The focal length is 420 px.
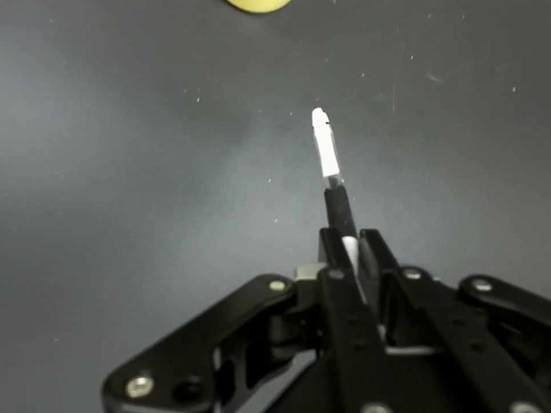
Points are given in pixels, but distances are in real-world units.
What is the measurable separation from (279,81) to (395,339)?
303 millimetres

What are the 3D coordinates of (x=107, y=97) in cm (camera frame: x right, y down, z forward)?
(-13.9, -9.0, 34.8)

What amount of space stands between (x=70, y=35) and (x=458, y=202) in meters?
0.402

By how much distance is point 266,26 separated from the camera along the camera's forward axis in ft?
1.241

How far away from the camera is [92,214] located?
353mm

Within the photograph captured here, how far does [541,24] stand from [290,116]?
1.012ft

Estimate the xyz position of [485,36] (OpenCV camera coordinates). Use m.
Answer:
(0.221, -0.179, 0.443)

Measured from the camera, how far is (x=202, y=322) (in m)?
0.103

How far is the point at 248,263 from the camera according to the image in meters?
0.395

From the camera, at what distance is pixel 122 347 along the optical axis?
37.1 centimetres

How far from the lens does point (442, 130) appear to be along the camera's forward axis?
0.440m

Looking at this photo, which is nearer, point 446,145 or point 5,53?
point 5,53

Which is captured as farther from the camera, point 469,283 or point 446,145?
point 446,145

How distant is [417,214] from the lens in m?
0.442

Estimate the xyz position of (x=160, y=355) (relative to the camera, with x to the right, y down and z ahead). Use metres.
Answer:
(-0.025, 0.032, 0.091)

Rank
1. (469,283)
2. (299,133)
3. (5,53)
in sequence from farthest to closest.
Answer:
(299,133) → (5,53) → (469,283)

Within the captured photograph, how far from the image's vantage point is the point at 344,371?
0.079m

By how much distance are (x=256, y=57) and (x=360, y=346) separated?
335 mm

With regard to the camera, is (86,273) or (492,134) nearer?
(86,273)

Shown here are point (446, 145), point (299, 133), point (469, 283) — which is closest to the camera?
point (469, 283)

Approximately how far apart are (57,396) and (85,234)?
14.1cm

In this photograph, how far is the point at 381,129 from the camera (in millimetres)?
420

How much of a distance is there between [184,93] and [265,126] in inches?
3.02
